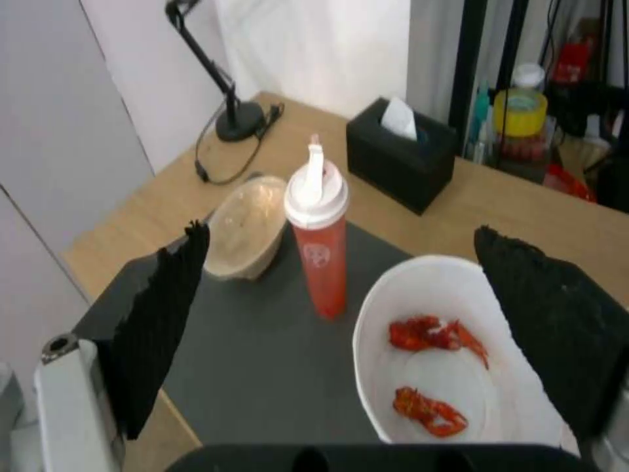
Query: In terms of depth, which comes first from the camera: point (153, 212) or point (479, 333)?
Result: point (479, 333)
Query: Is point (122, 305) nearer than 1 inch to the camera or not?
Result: no
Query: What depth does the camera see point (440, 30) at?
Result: 31.6 inches
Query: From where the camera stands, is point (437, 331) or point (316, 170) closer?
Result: point (316, 170)
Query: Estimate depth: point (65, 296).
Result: 45.4 inches
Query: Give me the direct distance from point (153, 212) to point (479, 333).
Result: 28.2 inches
